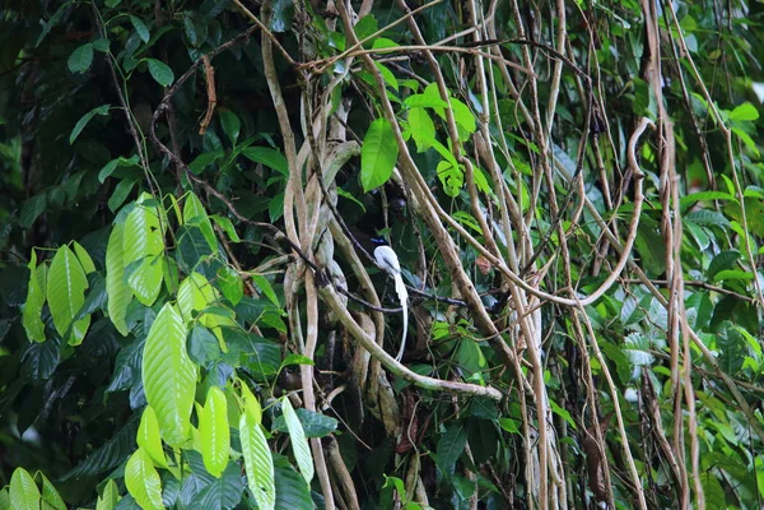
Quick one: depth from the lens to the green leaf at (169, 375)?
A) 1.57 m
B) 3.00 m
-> B
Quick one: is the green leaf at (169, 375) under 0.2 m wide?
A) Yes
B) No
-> A
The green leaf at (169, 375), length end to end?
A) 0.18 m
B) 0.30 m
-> B
